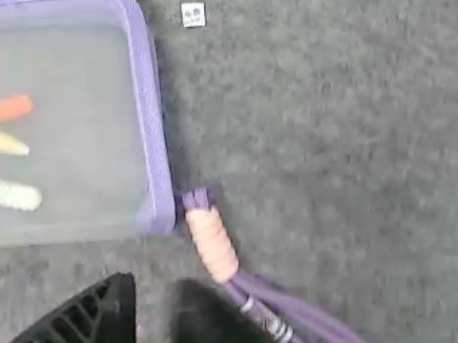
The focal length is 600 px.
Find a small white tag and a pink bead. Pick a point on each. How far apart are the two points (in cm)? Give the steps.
Small white tag: pixel (192, 15), depth: about 33.0 cm
Pink bead: pixel (212, 244), depth: about 29.4 cm
Gap in the image plane: about 12.2 cm
Depth gap = 33.0 - 29.4 = 3.6 cm
Total distance = sqrt(gap in the image plane^2 + depth gap^2) = sqrt(12.2^2 + 3.6^2) = 12.7 cm
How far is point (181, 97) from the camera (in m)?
0.319
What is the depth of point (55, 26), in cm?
31.9
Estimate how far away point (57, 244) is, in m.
0.294
